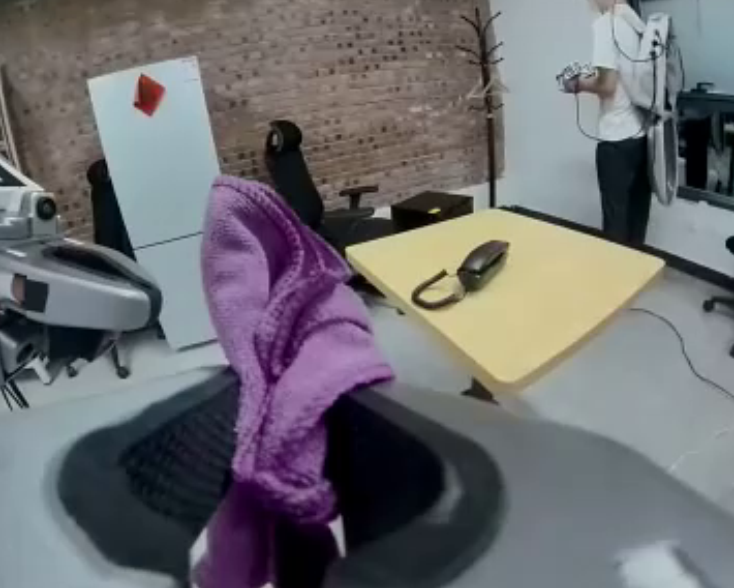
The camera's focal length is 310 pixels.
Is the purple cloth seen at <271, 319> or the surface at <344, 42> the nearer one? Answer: the purple cloth seen at <271, 319>
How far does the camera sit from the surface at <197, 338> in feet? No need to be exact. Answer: about 5 ft
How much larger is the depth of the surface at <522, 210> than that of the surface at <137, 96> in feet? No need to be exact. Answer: about 7 ft
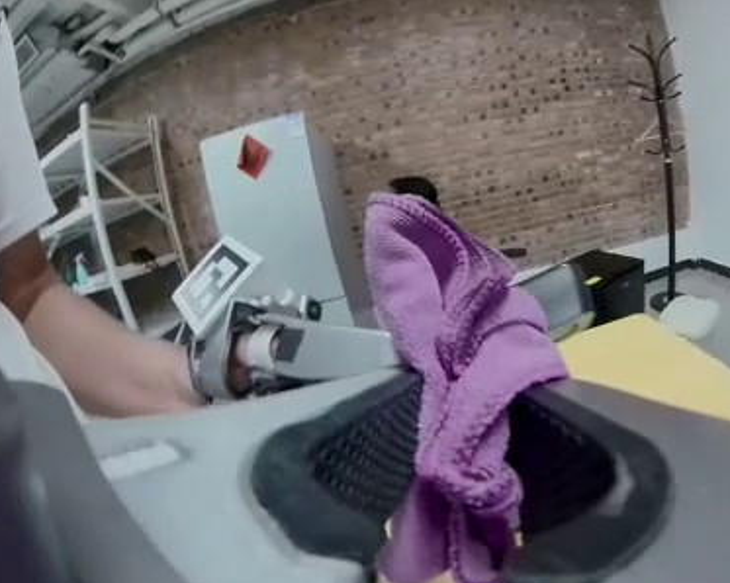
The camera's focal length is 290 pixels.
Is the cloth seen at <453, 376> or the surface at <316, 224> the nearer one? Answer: the cloth seen at <453, 376>
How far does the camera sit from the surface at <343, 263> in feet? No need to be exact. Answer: about 5 ft
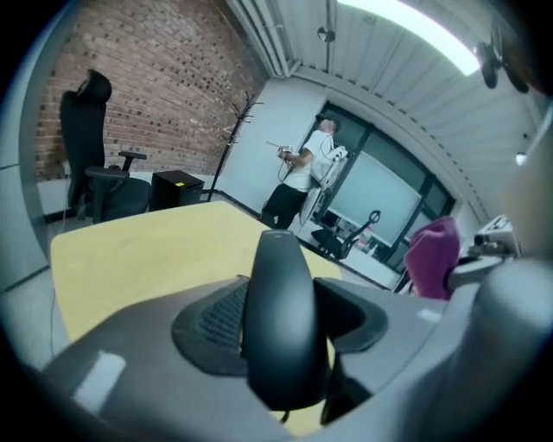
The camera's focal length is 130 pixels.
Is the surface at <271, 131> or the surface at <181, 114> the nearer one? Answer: the surface at <181, 114>
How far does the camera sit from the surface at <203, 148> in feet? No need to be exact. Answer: about 6 ft
